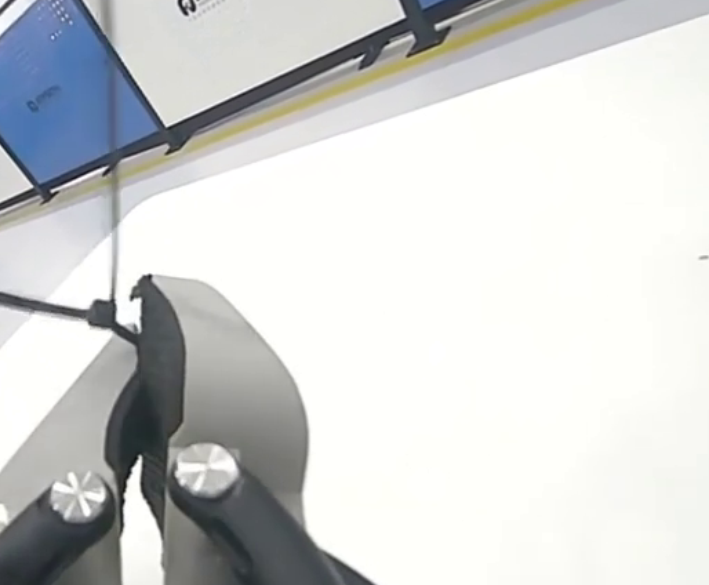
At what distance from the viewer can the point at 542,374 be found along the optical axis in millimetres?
272

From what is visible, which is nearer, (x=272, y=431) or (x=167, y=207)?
(x=272, y=431)

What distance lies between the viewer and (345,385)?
31.2cm

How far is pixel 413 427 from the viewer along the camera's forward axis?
0.907 ft

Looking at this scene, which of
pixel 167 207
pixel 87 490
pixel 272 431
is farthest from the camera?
pixel 167 207

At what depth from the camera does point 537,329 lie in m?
0.291

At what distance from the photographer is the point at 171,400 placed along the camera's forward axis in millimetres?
99

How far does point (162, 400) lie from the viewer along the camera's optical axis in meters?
0.101

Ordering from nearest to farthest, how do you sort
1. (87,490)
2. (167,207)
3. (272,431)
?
(87,490) < (272,431) < (167,207)

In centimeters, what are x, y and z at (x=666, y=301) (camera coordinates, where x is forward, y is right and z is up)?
(27.7, 11.2, -0.5)

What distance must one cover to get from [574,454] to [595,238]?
0.118 meters

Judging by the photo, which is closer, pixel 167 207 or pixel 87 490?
pixel 87 490

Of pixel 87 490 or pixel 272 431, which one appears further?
pixel 272 431

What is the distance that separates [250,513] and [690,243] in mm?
265

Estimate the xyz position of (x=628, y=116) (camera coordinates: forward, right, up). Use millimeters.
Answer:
(383, 135, 91)

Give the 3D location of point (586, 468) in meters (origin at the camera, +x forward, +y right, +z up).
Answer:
(0.235, 0.073, -0.061)

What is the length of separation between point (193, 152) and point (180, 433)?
291.1cm

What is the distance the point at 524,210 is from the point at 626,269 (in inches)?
2.93

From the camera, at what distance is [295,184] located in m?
0.507

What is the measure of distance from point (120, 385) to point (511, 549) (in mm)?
165

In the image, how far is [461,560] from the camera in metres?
0.223

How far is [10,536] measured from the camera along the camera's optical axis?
6.8 cm

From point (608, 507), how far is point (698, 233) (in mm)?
131
